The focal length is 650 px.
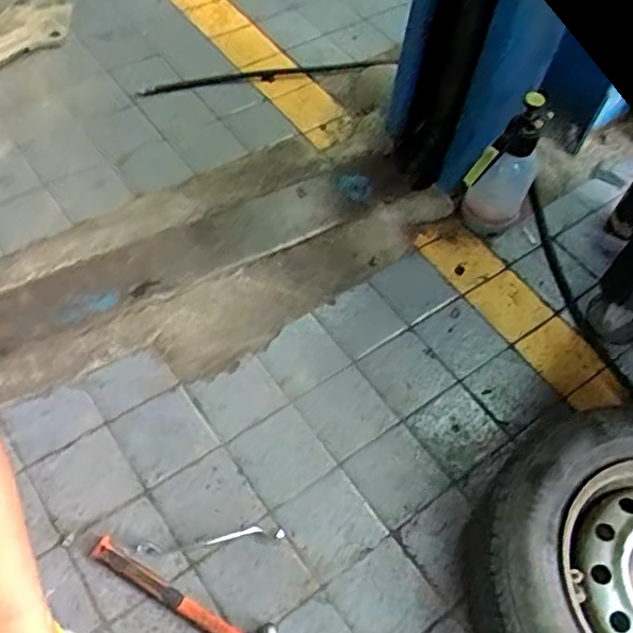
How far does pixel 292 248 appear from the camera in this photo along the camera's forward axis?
1465 mm

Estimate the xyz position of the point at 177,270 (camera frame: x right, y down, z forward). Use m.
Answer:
(-0.296, -0.099, 1.392)

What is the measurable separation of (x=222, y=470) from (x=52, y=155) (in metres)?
0.925

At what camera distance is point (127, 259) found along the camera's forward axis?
1.349 m

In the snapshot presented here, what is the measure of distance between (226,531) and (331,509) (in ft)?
0.608

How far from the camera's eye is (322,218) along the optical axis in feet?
5.015

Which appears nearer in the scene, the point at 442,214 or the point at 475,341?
the point at 475,341

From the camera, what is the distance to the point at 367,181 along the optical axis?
1.497 m

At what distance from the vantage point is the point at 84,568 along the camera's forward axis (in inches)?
42.07

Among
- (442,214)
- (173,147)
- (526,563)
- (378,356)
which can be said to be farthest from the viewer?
(173,147)

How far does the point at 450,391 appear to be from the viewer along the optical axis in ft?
4.251

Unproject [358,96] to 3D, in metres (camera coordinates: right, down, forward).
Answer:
(0.120, -0.629, 1.868)

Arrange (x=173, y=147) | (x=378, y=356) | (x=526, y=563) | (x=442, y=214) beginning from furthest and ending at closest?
(x=173, y=147), (x=442, y=214), (x=378, y=356), (x=526, y=563)

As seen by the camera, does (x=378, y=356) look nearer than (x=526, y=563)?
No

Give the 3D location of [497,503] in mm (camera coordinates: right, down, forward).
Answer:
(294, 304, 1064)

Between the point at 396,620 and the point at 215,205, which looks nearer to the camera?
the point at 396,620

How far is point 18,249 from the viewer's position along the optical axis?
1.426m

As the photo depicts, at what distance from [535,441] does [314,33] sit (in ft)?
5.427

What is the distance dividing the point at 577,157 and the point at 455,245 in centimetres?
50.4

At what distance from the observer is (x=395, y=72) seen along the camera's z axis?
66.74 inches

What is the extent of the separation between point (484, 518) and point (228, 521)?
430 millimetres

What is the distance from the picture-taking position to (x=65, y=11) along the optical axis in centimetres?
183.2

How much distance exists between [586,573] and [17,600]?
2.829ft
